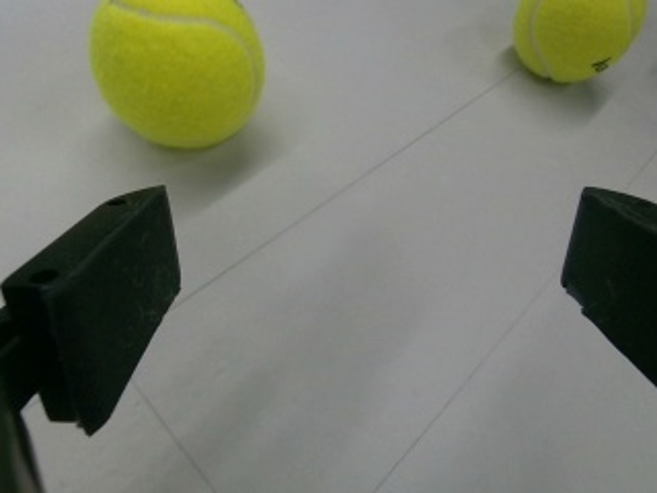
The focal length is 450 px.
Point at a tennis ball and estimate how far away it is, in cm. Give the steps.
Location: (175, 48)
Edge pixels: (93, 73), (263, 73)
Apparent size = 263 - 93 = 170 px
Actual size ≈ 6.1 cm
Distance from the camera = focal length · actual size / apparent size = 450 · 6.1 / 170 = 16.1 cm
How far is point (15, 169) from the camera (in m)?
0.180
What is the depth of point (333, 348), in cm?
16.3
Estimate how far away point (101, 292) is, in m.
0.071
